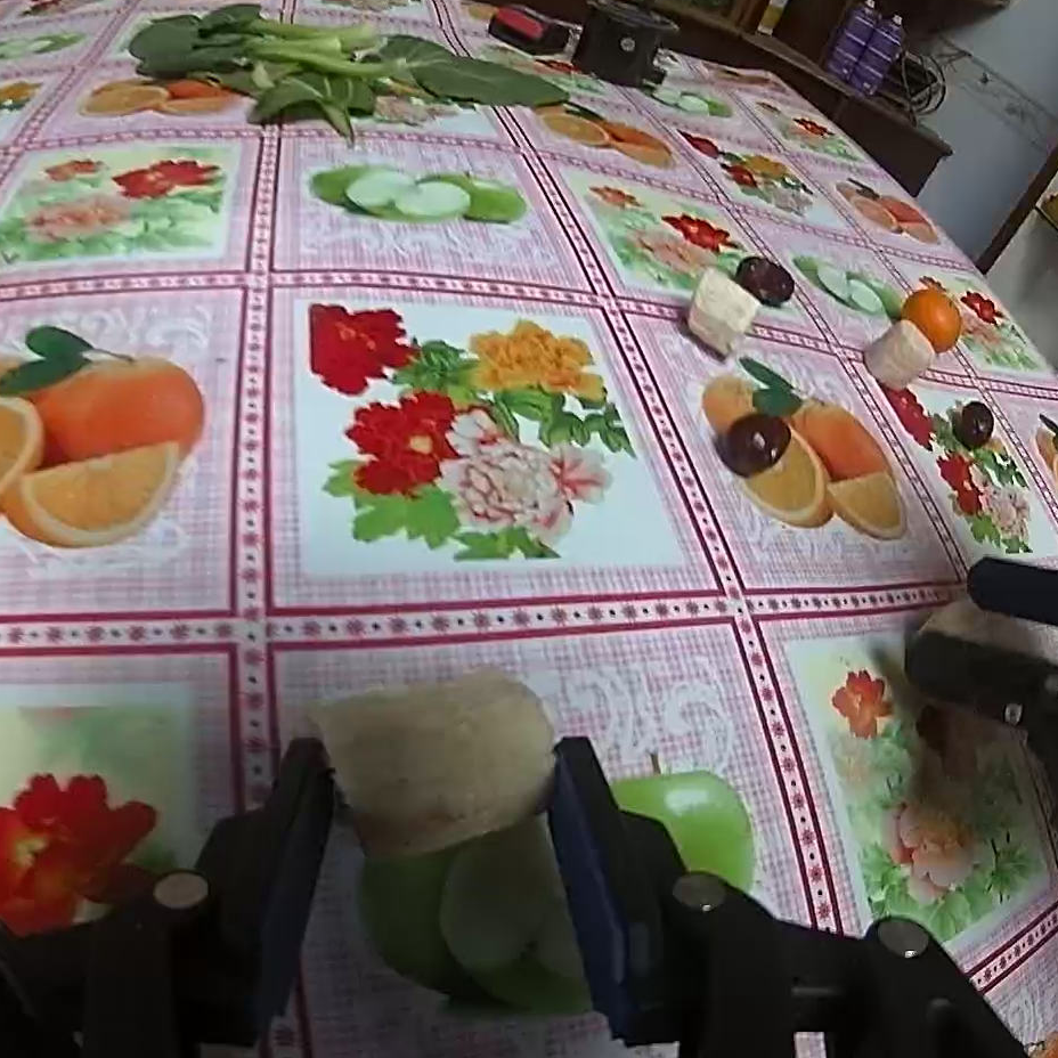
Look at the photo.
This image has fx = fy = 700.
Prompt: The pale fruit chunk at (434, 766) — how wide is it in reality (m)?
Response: Roughly 0.036 m.

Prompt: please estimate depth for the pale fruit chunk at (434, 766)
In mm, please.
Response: Its depth is about 106 mm.

